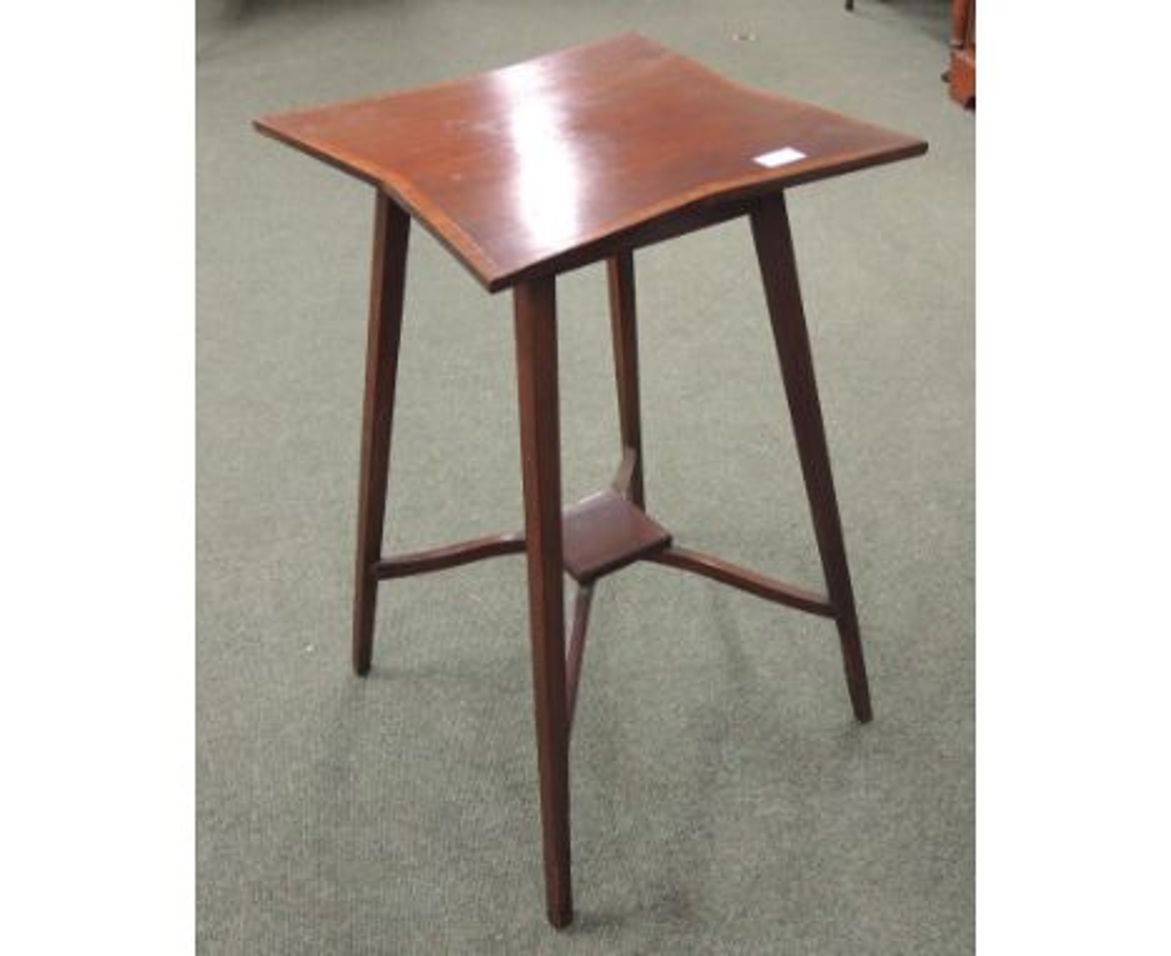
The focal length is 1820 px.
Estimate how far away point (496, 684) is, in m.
2.169
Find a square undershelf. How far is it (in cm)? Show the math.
Location: (606, 536)
Edges: (564, 544), (661, 526)
Span in the image = √((661 − 564)² + (544 − 526)²) = 99 px
Actual span ≈ 10.9 cm
Depth = focal length × actual span ÷ span in the image = 1820 × 10.9 ÷ 99 = 200.4 cm
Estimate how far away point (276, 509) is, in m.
2.488
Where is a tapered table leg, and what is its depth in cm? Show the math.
Location: (546, 574)
Edges: (531, 284), (561, 924)
Span in the image = √((561 − 531)² + (924 − 284)²) = 641 px
Actual span ≈ 58.5 cm
Depth = focal length × actual span ÷ span in the image = 1820 × 58.5 ÷ 641 = 166.1 cm
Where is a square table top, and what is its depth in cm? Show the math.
Location: (581, 153)
Edges: (261, 128), (917, 138)
Span in the image = √((917 − 261)² + (138 − 128)²) = 656 px
Actual span ≈ 60.4 cm
Depth = focal length × actual span ÷ span in the image = 1820 × 60.4 ÷ 656 = 167.6 cm
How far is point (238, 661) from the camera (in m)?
2.212
